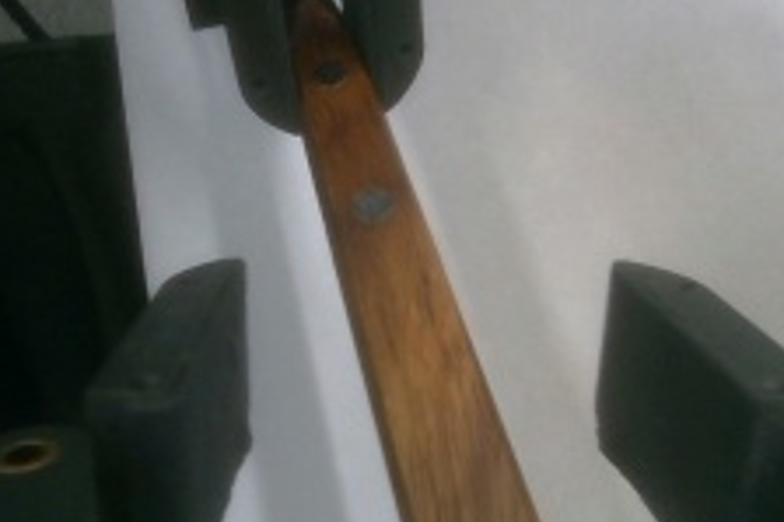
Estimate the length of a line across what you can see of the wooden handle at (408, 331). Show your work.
True size: about 1.4 cm
Edges: (357, 349), (460, 315)
Size in the image = sqrt((460 - 357)^2 + (349 - 315)^2) = 108 px
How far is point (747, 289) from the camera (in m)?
0.177
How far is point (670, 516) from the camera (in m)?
0.082
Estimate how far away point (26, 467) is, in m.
0.066
